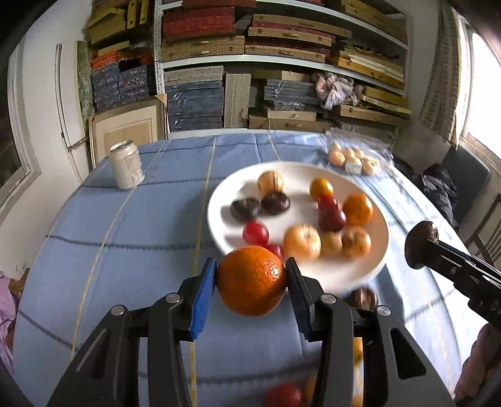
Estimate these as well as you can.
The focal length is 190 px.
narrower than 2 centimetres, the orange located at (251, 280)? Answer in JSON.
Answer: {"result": false}
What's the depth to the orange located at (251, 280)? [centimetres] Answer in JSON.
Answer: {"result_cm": 10.2}
